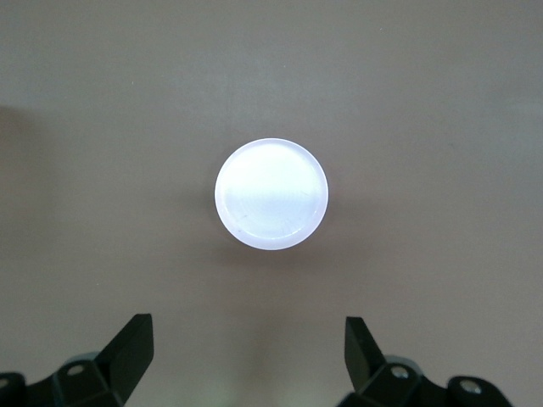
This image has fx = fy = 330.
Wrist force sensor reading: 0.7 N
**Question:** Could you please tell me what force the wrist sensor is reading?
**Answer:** The wrist force sensor is reading 0.7 N.

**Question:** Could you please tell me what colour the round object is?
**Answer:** The round object is white.

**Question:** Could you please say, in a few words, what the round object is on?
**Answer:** On a plain greyish surface.

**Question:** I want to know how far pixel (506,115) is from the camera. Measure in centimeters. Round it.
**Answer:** The image puts pixel (506,115) at a depth of 53 centimeters.

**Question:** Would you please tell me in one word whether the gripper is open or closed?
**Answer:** Open

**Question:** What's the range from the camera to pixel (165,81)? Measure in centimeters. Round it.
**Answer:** The camera is separated from pixel (165,81) by 51 centimeters.

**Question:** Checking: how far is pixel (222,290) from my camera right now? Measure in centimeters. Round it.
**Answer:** From the viewpoint of this photo, pixel (222,290) is 58 centimeters away.

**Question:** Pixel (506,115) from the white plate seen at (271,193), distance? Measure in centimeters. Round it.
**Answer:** Measured point to point, pixel (506,115) and the white plate seen at (271,193) are 41 centimeters apart.

